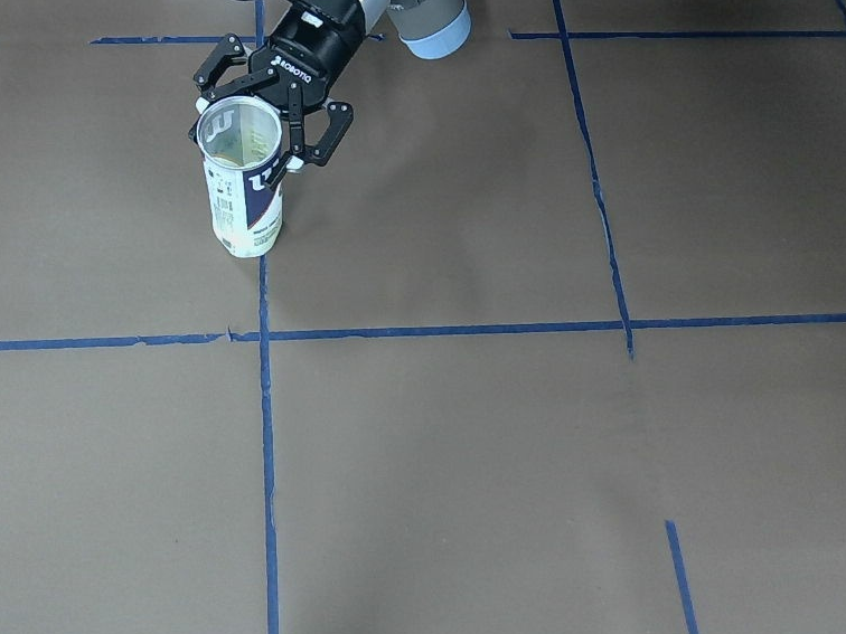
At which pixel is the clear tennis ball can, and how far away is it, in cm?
(240, 136), 76.4 cm
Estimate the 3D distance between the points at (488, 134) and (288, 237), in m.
0.287
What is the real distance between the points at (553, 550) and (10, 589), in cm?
52.0
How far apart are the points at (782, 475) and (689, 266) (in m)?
0.238
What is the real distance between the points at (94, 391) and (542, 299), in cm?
49.5
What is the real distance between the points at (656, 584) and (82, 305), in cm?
64.6
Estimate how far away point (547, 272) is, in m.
0.881
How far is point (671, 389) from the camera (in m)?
0.830
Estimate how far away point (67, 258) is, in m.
0.860
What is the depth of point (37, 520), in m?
0.748
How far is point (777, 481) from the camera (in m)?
0.794
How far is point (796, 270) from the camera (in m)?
0.893
